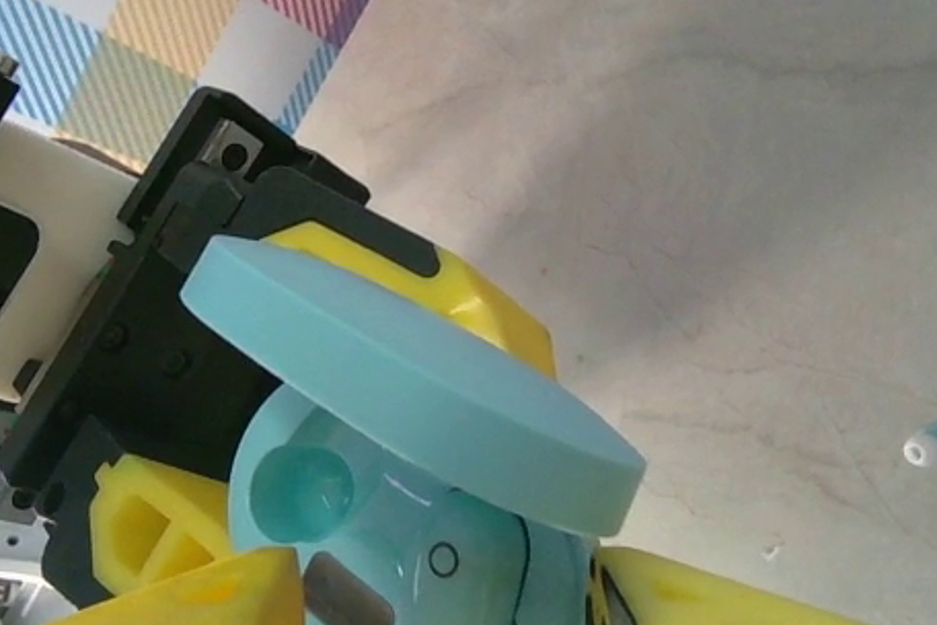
Find: distance between gripper tips and the light blue charging case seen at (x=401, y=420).
A. 15 millimeters
B. 4 millimeters
C. 8 millimeters
D. 31 millimeters
D.
What three-part shift, in the hand's frame, reaches the lid seen at (x=455, y=406)?
A. 1 millimeter to the right; 31 millimeters down; 8 millimeters back
B. 1 millimeter to the right; 31 millimeters up; 8 millimeters back
B.
